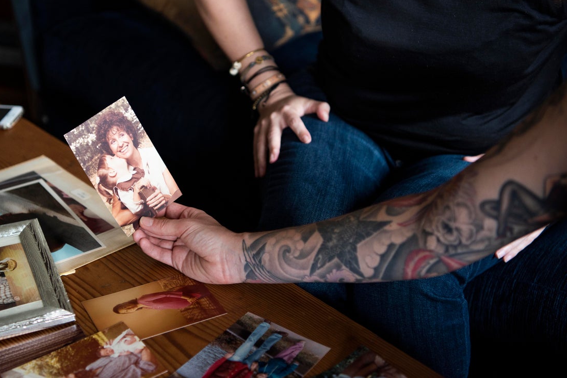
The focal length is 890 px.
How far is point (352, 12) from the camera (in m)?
1.106
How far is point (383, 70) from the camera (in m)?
1.124
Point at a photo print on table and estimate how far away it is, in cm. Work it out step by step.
Position in the image: (156, 307)
Endpoints: (87, 313), (217, 300)
Span in pixels = √((217 - 87)² + (313 - 300)²) = 131 px
True span ≈ 13.6 cm
Depth = focal length × true span / span in pixels = 890 × 13.6 / 131 = 92.4 cm
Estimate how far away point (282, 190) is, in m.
1.101
